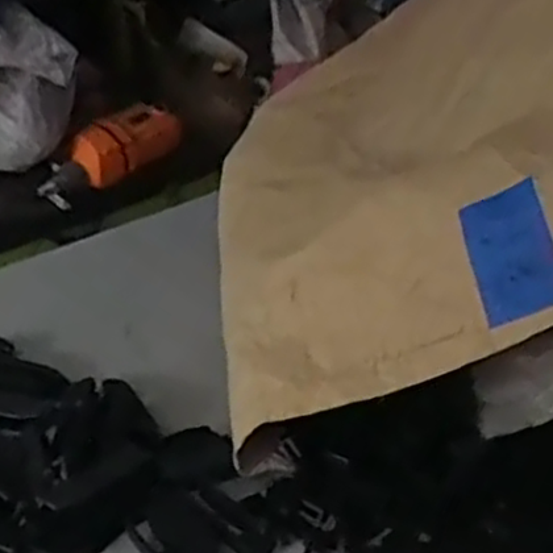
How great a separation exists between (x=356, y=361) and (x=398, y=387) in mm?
33

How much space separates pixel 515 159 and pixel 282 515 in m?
0.268

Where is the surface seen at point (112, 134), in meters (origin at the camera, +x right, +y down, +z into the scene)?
(-0.347, -0.298, 1.913)

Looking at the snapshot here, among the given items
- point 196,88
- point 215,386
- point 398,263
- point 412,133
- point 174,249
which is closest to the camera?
point 398,263

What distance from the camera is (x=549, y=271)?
0.481 meters

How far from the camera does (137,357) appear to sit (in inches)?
26.10

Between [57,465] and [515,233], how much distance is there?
1.023 ft

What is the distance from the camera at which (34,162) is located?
186.2 centimetres

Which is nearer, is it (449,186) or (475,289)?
(475,289)

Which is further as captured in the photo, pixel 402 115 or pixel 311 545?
pixel 402 115

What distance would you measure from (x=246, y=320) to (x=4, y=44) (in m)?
1.370

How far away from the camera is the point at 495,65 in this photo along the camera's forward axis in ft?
2.203

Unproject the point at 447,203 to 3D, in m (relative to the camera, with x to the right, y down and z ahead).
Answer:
(0.110, -0.047, 0.545)

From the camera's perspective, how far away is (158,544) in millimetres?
488

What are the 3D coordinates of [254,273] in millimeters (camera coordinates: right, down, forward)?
(-15, -2, 618)

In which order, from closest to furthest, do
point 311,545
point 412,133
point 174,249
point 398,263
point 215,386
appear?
point 311,545, point 398,263, point 215,386, point 412,133, point 174,249

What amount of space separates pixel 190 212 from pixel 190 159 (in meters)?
1.118

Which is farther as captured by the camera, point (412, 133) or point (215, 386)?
point (412, 133)

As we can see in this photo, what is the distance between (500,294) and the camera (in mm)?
490

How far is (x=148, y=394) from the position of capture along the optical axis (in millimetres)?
627

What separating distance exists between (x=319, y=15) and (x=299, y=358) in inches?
74.36

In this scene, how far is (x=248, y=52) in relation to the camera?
222.1cm

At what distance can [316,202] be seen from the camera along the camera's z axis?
653 mm
